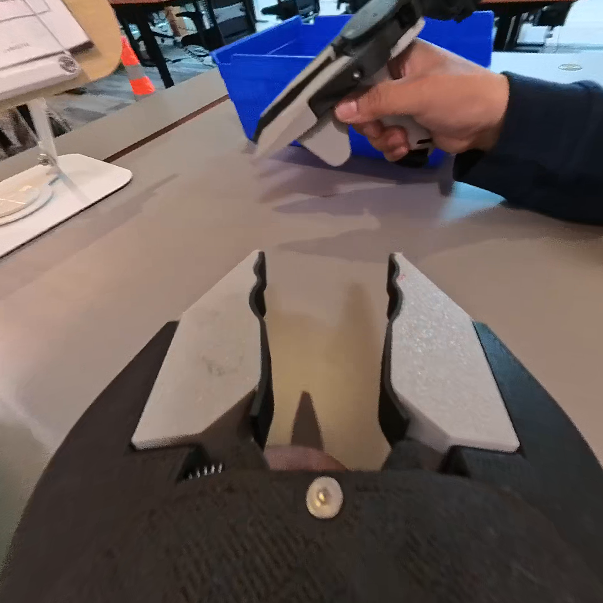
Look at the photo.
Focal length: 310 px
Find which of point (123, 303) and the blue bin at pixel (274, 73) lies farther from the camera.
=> The blue bin at pixel (274, 73) is the farther one.
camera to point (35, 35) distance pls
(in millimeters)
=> Its depth is about 266 mm.
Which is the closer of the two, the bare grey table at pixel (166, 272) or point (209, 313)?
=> Closer: point (209, 313)
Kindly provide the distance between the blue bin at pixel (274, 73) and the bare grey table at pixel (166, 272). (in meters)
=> About 0.244 m, straight-line.
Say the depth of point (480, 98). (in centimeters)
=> About 20.0 cm from the camera.
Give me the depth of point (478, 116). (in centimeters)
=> The depth is 20.7 cm.
